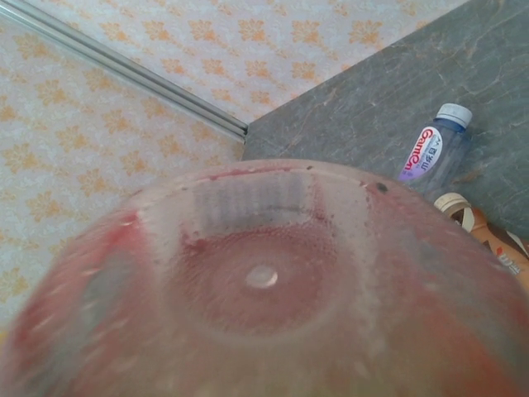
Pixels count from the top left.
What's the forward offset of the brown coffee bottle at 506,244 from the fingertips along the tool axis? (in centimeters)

14.2 centimeters

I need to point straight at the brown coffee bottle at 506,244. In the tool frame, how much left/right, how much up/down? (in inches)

right by 7.4 inches; down by 2.9 inches

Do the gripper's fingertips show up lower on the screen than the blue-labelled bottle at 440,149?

yes

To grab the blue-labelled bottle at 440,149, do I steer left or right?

right

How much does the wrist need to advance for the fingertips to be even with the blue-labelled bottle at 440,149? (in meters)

0.243 meters

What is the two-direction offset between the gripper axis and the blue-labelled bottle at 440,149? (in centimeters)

right by 17.3 centimeters; down by 2.7 centimeters

